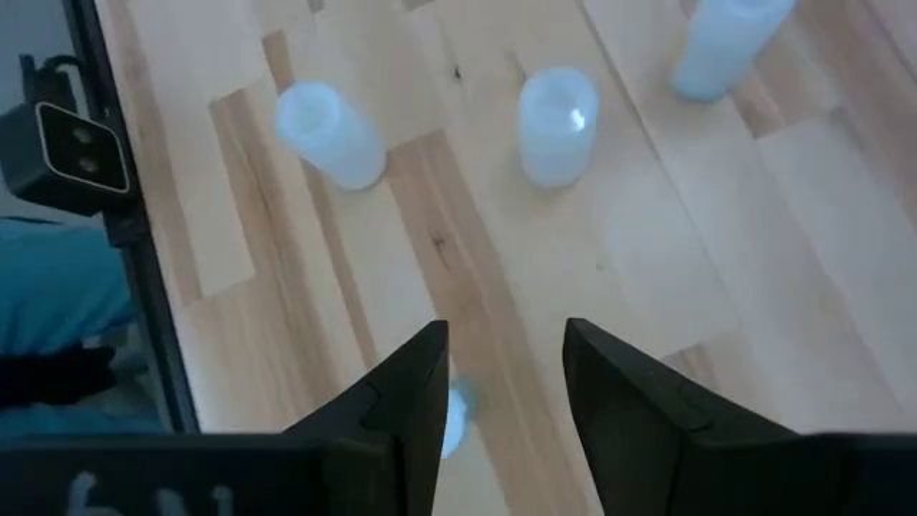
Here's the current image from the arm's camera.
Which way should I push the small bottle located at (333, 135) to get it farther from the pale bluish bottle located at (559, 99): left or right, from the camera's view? Left
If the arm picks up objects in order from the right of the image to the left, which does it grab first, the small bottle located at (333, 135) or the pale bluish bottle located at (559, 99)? The pale bluish bottle
